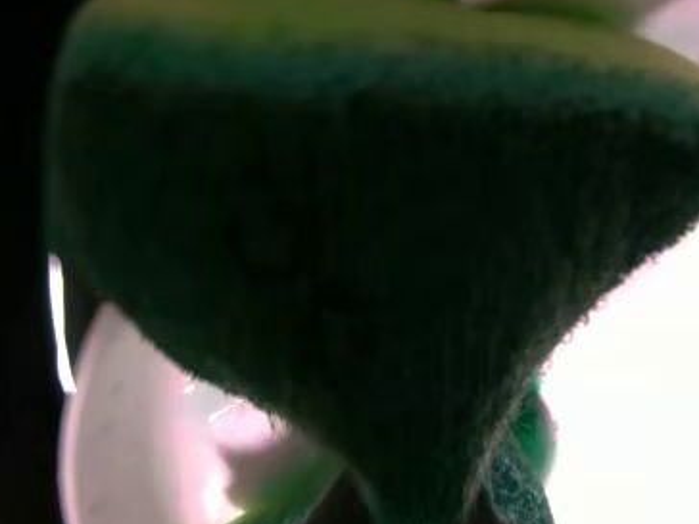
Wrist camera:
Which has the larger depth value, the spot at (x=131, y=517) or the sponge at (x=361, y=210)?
the spot at (x=131, y=517)
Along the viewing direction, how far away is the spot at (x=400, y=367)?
around 0.069 meters
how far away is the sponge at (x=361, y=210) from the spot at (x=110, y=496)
around 0.074 meters
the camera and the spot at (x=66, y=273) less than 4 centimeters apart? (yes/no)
no
